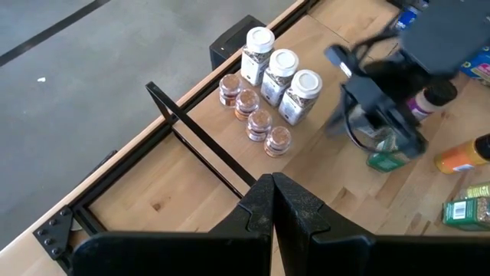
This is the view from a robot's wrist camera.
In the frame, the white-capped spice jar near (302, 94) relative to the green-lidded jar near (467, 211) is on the left.
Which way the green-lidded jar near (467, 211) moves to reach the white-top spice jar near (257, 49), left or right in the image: left.
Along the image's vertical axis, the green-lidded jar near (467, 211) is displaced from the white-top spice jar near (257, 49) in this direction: down.
